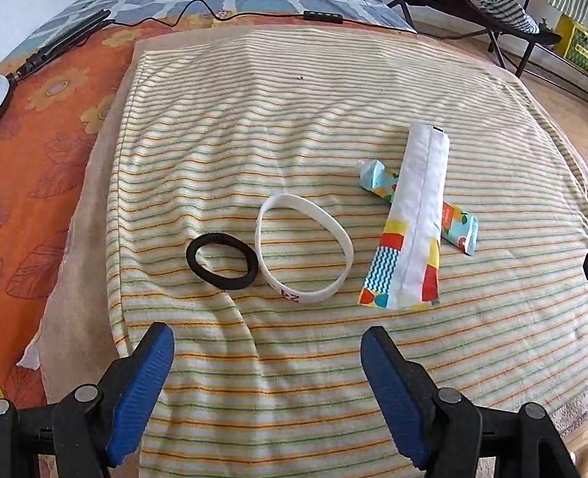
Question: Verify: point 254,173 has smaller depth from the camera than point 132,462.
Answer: No

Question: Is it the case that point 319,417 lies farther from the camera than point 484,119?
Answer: No

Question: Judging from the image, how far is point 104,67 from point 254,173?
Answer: About 31.2 centimetres.

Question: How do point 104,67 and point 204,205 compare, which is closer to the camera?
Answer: The nearer one is point 204,205.

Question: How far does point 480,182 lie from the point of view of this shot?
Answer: 25.9 centimetres from the camera.

